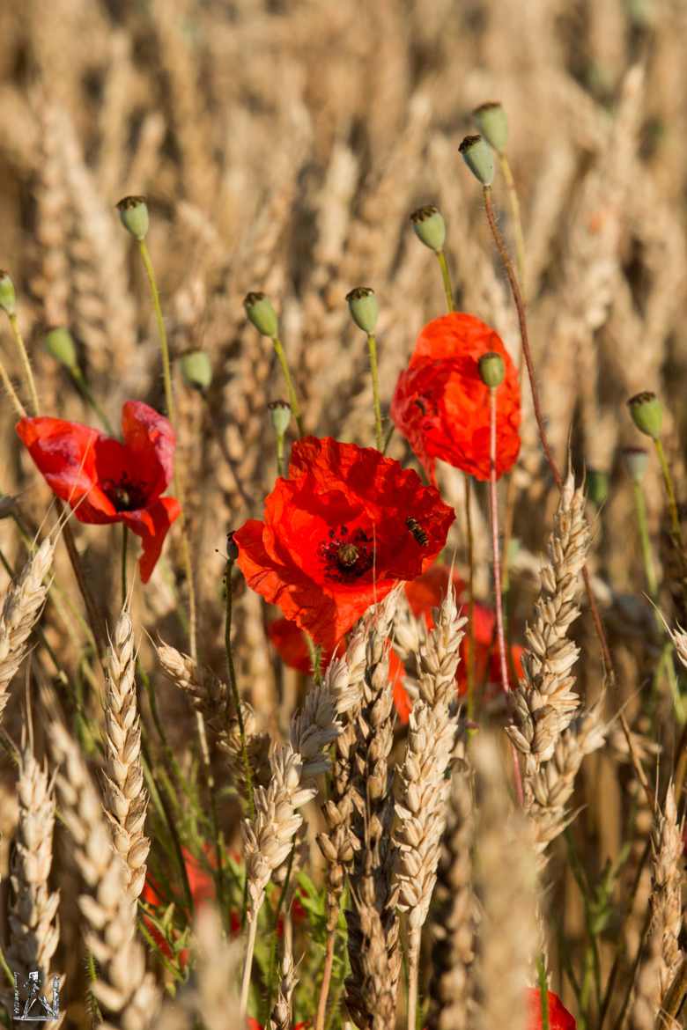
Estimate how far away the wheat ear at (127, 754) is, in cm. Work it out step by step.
Edges: (116, 622), (138, 899)
Physical size ≈ 8.5 cm
Apparent size = sqrt((138 - 116)^2 + (899 - 622)^2) = 278 px
Focal length ≈ 5970 px
Distance = focal length * physical size / apparent size = 5970 * 8.5 / 278 = 182.5 cm
